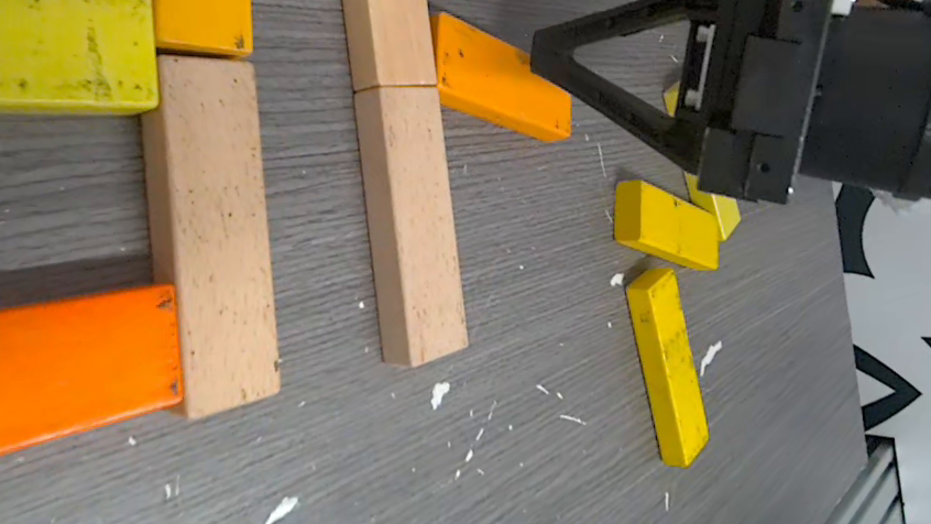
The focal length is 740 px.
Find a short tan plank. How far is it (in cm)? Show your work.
Pixel: (207, 203)
Edge pixels: (150, 239), (268, 229)
Size in pixels = sqrt((268 - 150)^2 + (239 - 229)^2) = 118 px
Real size ≈ 3.2 cm
Distance = focal length * real size / size in pixels = 740 * 3.2 / 118 = 20.1 cm
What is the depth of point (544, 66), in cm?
29.2
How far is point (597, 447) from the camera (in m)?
0.348
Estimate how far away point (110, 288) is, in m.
0.193
